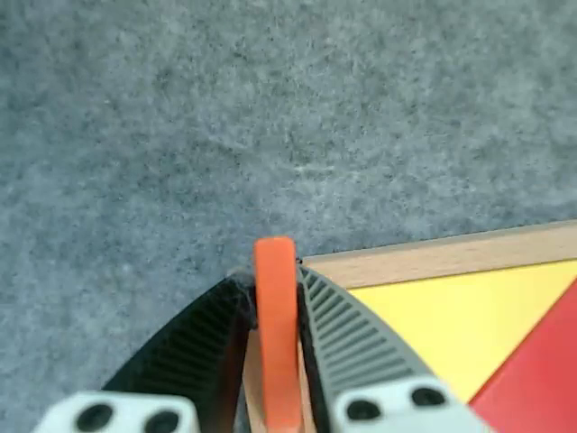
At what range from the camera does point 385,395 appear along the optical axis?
7.5 centimetres

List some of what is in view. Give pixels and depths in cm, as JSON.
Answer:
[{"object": "wooden tray", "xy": [432, 256], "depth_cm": 12.1}]

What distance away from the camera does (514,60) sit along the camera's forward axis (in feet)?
0.400

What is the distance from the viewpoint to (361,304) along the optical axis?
105 millimetres

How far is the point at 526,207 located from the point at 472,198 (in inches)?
0.69

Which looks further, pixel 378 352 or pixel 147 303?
pixel 147 303

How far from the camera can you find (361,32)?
120 mm

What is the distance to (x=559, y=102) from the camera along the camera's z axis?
12.4 centimetres

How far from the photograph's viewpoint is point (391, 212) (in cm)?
12.8

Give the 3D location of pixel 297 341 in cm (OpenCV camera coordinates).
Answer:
(0.3, 3.3, 11.0)

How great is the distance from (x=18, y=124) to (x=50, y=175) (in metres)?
0.017

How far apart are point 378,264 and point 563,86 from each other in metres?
0.078

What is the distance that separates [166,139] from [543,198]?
0.118m

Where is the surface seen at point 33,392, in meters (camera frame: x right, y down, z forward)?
(-0.083, 0.057, 0.133)

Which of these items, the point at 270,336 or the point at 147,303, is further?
the point at 147,303

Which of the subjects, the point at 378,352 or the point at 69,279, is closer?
the point at 378,352

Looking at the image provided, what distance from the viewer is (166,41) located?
0.119 m

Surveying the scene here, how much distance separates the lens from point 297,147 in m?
0.124
